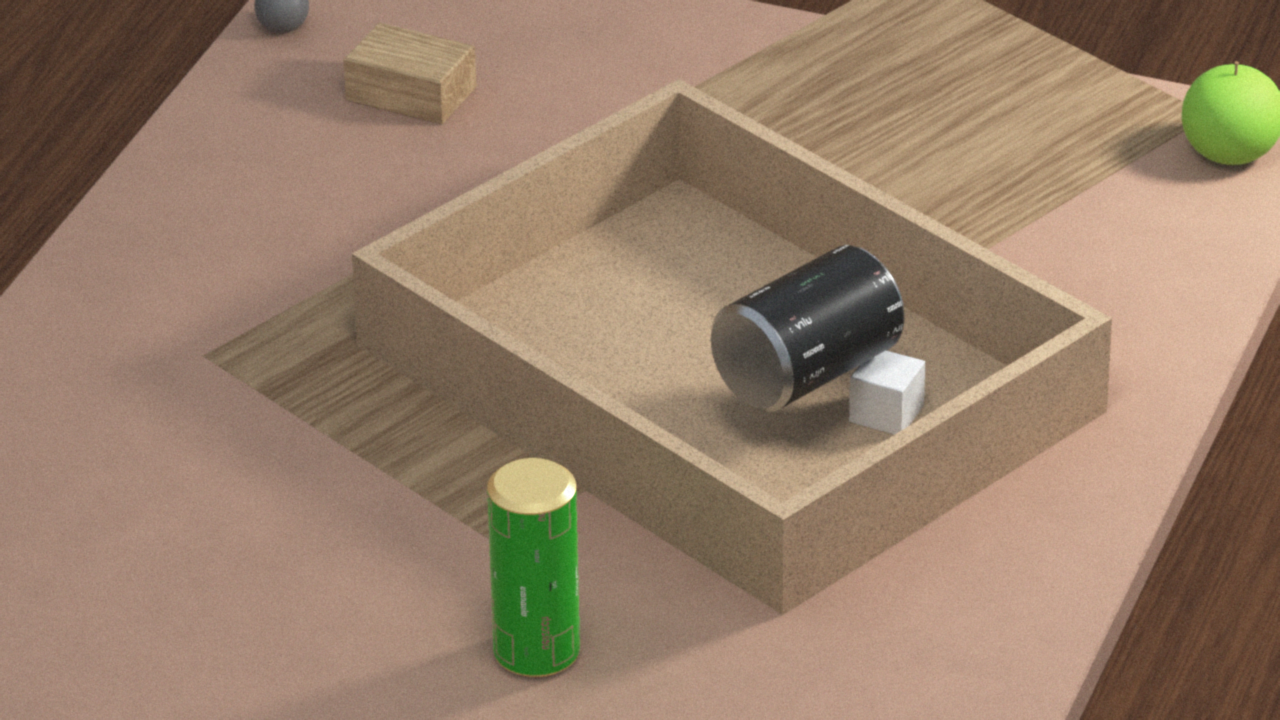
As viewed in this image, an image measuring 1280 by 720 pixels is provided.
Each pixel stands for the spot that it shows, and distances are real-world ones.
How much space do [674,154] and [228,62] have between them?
1.189 feet

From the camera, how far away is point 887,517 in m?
3.114

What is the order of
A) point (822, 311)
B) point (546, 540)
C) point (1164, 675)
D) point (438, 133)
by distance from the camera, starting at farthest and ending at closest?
point (1164, 675) → point (438, 133) → point (822, 311) → point (546, 540)

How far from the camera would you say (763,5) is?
365.3cm

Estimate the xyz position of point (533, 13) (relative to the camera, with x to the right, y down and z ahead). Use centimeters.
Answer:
(-7.8, -25.4, 364.7)

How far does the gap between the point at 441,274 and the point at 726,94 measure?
330 mm

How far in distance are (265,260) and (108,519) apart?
0.298 metres

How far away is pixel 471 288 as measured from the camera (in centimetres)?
335.3

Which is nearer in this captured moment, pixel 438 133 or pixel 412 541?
pixel 412 541

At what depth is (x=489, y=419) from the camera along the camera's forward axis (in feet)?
10.600

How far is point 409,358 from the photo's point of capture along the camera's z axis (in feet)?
10.732

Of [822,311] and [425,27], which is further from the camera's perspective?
[425,27]

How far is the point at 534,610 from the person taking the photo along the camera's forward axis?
2996 mm

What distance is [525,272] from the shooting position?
3374 millimetres

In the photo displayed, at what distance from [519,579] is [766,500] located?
0.170m

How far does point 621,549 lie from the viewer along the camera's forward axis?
3.133 m

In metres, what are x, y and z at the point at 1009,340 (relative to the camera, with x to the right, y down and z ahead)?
(0.243, -0.013, 3.268)
